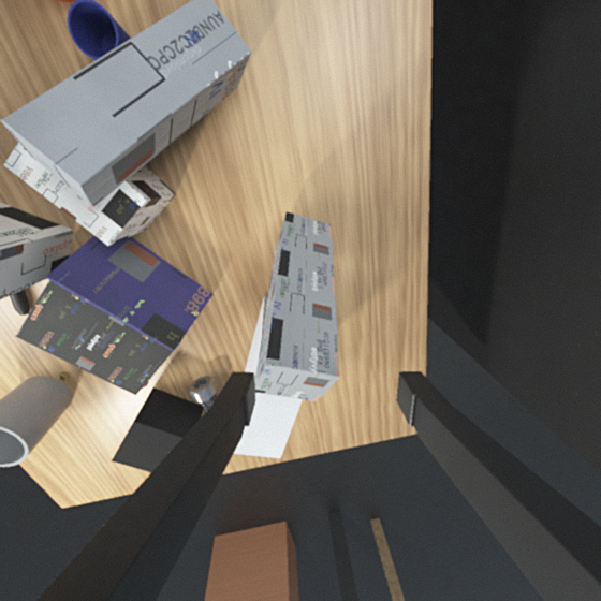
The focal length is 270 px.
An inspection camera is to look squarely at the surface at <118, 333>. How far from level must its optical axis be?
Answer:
~90°
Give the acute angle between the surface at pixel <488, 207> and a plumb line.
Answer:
~0°
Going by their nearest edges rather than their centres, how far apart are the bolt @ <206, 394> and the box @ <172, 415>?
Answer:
~0.8 cm
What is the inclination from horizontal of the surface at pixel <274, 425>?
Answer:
~0°
